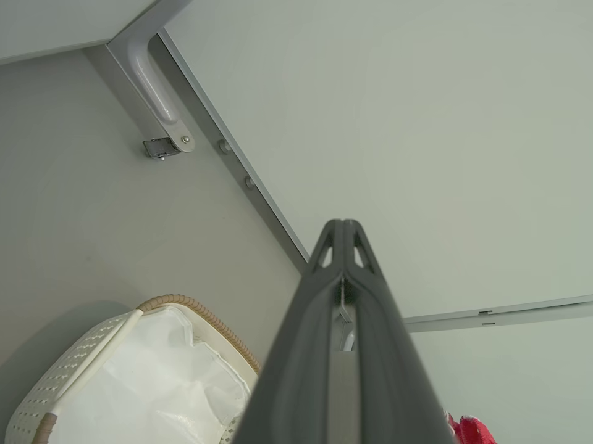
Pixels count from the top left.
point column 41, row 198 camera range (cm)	45
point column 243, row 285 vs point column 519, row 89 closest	point column 519, row 89
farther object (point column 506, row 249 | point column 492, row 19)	point column 506, row 249
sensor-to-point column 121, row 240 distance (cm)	53
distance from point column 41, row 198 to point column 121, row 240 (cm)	12
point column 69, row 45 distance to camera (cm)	44
